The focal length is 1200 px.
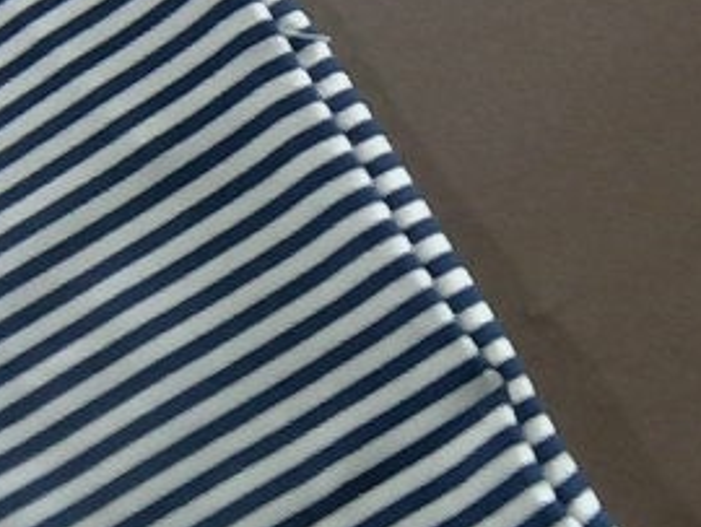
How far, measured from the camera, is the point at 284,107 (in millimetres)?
190

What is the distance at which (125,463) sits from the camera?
194 millimetres

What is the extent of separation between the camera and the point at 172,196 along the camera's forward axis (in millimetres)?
196

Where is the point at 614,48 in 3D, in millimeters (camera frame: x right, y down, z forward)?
(42, -34, 186)

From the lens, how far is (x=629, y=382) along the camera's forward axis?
0.594ft

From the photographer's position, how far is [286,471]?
18.9cm

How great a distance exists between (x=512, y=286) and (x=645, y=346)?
0.022 meters

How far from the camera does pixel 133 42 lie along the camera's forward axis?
7.84 inches

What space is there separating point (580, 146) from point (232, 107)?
56 millimetres

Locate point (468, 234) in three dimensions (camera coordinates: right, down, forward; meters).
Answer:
(0.019, -0.004, 0.188)

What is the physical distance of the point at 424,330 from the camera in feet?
0.602

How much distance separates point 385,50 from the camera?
0.193m

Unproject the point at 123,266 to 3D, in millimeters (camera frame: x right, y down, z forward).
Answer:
(-36, 0, 197)

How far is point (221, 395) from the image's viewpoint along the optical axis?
0.629 ft

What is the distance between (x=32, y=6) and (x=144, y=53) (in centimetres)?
2.2

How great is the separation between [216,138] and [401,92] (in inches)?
1.21

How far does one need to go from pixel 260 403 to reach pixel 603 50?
0.253ft

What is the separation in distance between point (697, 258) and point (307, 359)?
0.062 meters
